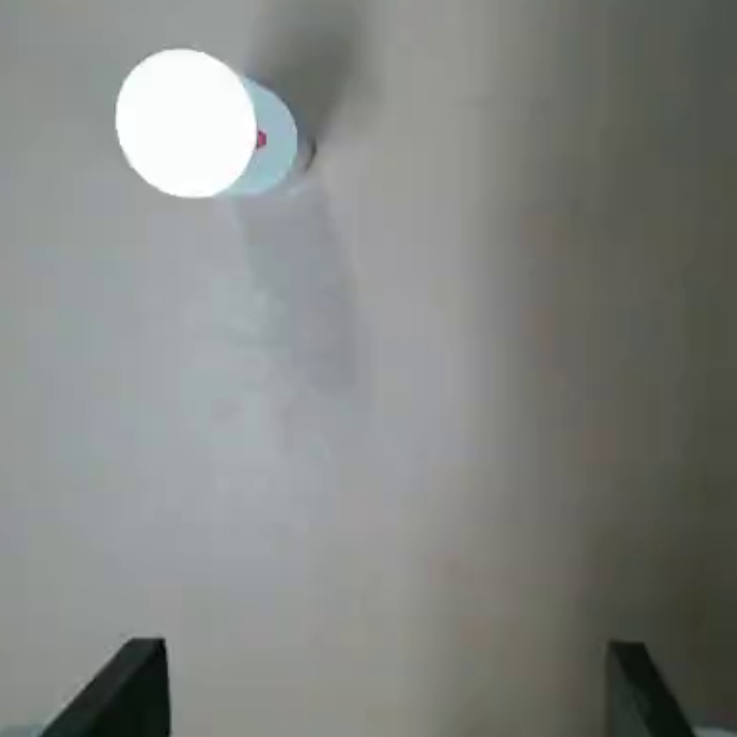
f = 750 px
**Question:** how far in front of the tool tip is the slim pale white-capped oil pot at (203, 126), along the approach
Roughly is fine.
**Answer:** About 176 mm.

**Question:** how much to move the arm left or right and up or down so it lines up with the slim pale white-capped oil pot
Roughly is fine.
**Answer:** 91 mm left, then 149 mm up.

